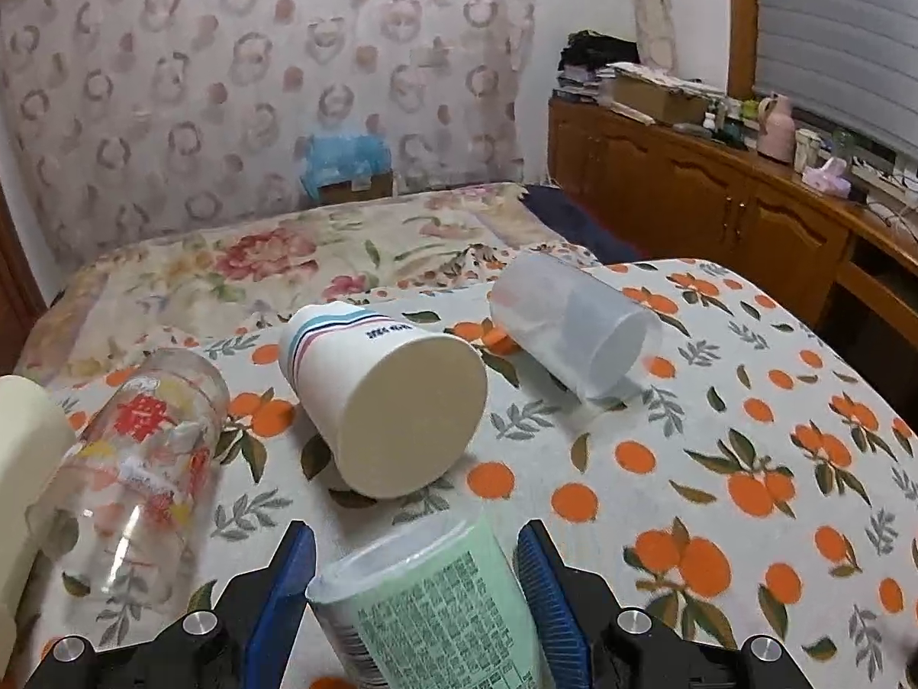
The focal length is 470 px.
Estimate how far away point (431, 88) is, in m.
1.665
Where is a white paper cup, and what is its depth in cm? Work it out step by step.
Position in the image: (388, 407)
Edges: (314, 425), (463, 341)
Size in pixels = √((463 − 314)² + (425 − 341)²) = 171 px
True size ≈ 6.4 cm
Distance = focal length × true size / size in pixels = 470 × 6.4 / 171 = 17.6 cm
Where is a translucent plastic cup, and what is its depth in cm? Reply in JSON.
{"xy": [571, 338], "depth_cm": 21.5}
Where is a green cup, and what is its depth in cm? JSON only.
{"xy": [449, 651], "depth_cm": 8.6}
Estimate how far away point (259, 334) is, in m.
0.299
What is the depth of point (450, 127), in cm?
179.3
